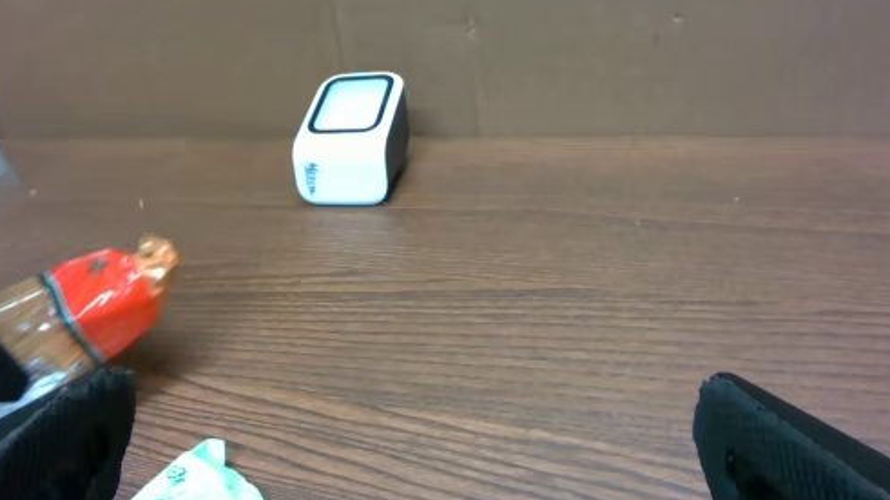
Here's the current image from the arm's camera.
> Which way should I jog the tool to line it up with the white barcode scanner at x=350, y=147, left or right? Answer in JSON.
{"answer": "left"}
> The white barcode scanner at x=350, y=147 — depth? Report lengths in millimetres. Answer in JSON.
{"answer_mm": 518}
